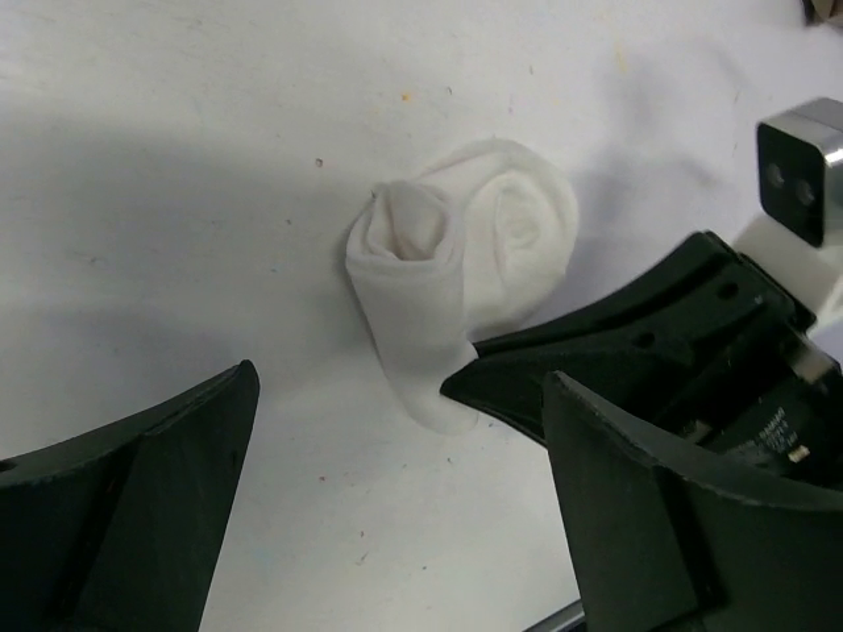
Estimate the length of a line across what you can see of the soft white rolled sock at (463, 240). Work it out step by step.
Physical span ≈ 11.7 cm
Endpoints: (384, 372), (521, 147)
Span in pixels = √((521 - 384)² + (372 - 147)²) = 263 px
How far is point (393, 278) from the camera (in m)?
0.185
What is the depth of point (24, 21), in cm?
12.1
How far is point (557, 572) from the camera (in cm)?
37.7
